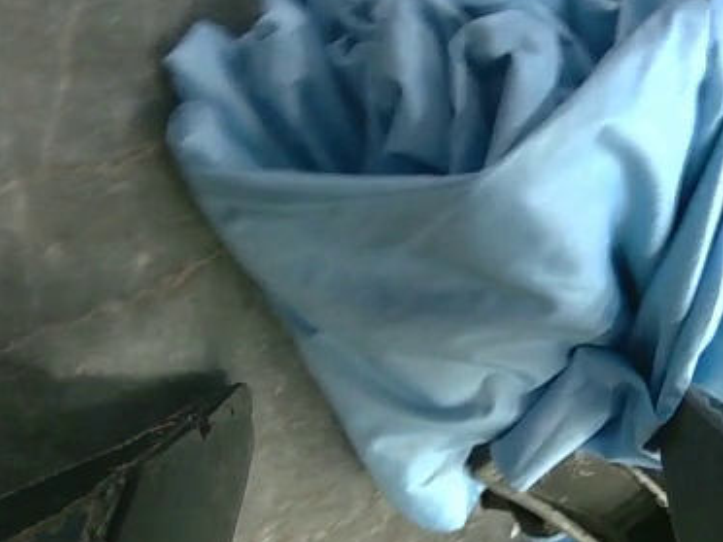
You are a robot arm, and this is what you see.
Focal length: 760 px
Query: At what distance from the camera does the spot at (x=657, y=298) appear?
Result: ~12.4 cm.
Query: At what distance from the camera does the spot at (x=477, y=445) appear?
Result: ~16.3 cm.
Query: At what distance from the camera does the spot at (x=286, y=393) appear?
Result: ~16.8 cm.
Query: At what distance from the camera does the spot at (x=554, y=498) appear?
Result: ~18.8 cm.
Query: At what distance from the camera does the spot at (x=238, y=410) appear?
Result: ~14.6 cm.
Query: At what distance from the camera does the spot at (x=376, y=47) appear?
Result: ~11.4 cm.
